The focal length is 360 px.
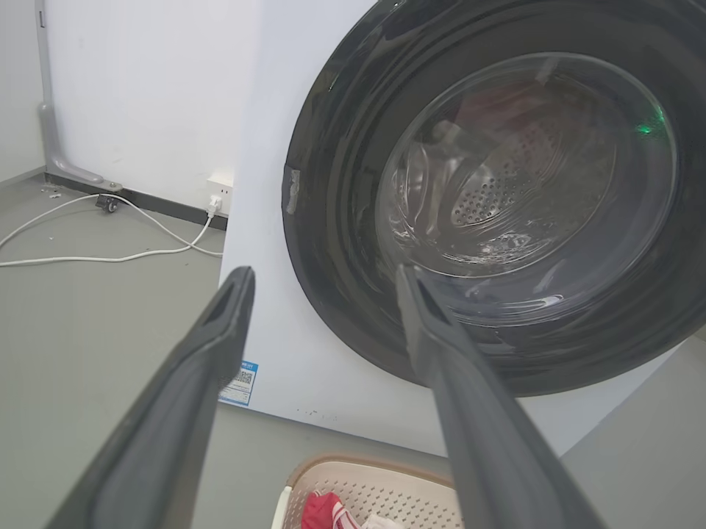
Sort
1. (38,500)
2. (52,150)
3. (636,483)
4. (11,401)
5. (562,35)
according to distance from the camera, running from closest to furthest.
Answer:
(562,35)
(38,500)
(11,401)
(636,483)
(52,150)

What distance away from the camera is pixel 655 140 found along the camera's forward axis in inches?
13.65

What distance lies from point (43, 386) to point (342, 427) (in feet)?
1.68

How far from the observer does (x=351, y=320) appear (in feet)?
1.47

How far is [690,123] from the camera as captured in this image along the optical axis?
32.0 cm

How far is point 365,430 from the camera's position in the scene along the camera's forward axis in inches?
24.73

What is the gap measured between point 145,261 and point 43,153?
0.48 metres

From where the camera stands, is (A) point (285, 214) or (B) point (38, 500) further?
(B) point (38, 500)

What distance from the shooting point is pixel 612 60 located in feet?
1.00

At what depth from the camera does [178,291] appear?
2.772ft

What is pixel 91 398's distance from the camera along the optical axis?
0.58m

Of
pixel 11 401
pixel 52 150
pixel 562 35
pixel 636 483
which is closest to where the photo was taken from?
pixel 562 35

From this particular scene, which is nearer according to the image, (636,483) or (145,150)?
(636,483)

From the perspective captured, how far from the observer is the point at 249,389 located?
1.914 ft

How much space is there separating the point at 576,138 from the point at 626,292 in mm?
185

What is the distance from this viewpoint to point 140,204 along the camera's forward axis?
1.10 metres

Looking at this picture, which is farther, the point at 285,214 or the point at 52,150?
the point at 52,150

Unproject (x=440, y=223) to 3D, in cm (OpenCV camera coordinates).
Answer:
(10.8, -5.1, 45.5)

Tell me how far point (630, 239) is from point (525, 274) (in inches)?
4.63

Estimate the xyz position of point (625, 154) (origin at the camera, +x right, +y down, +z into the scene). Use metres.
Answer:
(0.280, -0.113, 0.374)

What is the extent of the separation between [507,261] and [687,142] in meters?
0.21

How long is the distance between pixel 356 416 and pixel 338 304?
268mm

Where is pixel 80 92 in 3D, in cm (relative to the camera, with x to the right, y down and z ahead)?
(-74.1, -47.0, 90.7)
